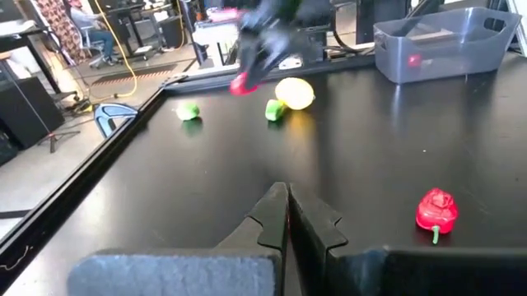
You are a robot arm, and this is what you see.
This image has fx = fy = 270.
Teleop here, how wide is the red pepper at (436,216) so I can set the jaws? Use centimetres. -> About 3.4cm across.
Distance of the red pepper at (436,216) from the lens? Use centimetres. -> Somewhere near 21.0cm.
